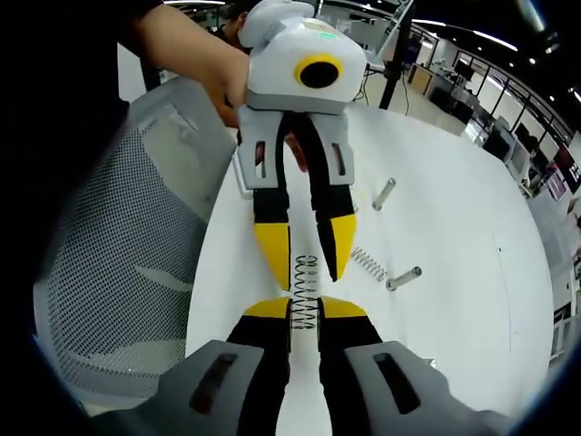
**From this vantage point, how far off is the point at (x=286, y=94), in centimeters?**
10.2

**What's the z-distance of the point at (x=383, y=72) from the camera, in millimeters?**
354

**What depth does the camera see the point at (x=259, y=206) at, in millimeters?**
117

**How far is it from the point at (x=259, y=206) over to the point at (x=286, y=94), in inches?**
2.9

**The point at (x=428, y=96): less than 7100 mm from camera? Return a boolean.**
True

